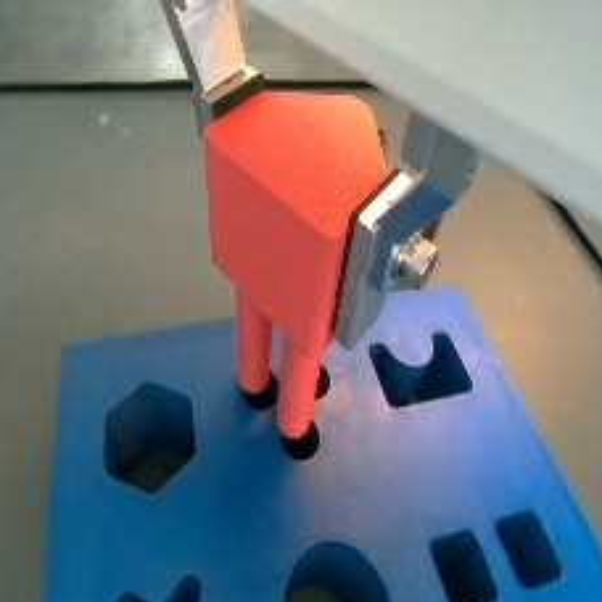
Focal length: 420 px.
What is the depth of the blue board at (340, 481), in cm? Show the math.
True span ≈ 22.8 cm
Edges: (54, 481), (563, 481)
Span in the image = 563 - 54 = 509 px
Depth = focal length · true span / span in the image = 420 · 22.8 / 509 = 18.8 cm
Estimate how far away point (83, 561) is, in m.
0.158
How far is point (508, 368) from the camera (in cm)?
28.8
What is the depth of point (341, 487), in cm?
18.1
